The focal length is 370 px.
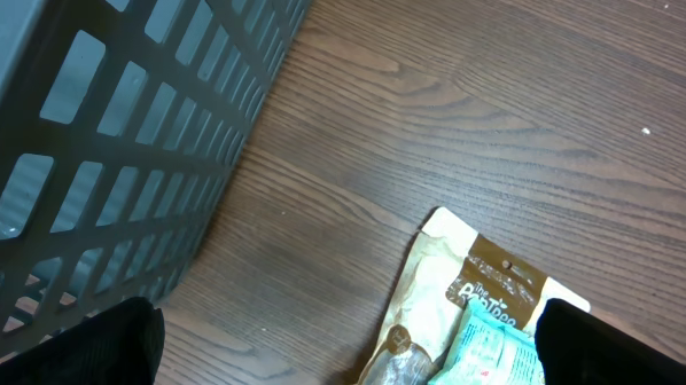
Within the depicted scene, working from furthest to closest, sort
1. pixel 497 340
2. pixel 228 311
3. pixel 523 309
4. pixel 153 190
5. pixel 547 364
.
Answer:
1. pixel 228 311
2. pixel 523 309
3. pixel 497 340
4. pixel 153 190
5. pixel 547 364

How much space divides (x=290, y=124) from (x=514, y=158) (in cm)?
19.9

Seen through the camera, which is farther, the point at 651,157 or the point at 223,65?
the point at 651,157

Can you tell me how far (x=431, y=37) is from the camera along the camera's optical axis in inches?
13.05

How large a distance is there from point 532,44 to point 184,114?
0.30 metres

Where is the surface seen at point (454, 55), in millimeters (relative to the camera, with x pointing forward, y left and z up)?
(330, -99, 122)

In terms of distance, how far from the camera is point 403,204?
32.8 centimetres

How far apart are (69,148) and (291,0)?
0.20 metres

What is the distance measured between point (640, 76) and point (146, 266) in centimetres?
41.6

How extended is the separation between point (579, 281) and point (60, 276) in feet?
1.19

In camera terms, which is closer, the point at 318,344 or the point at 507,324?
the point at 507,324

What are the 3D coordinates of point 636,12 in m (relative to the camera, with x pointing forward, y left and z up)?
(0.324, -0.255, 0.158)

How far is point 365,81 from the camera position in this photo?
1.091 feet

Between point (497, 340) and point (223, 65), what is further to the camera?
point (497, 340)

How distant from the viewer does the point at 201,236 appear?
313 mm

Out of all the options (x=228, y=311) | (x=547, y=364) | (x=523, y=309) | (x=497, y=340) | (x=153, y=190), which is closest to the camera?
(x=547, y=364)

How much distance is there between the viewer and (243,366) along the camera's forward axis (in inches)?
13.00

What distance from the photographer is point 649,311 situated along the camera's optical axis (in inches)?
12.46

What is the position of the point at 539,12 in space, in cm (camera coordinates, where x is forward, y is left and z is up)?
(32.8, -17.4, 16.0)

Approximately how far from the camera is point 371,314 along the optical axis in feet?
1.07

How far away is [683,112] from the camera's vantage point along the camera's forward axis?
0.32 meters

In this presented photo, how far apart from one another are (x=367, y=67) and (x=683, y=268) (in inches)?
12.54

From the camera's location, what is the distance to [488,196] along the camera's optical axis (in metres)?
0.33
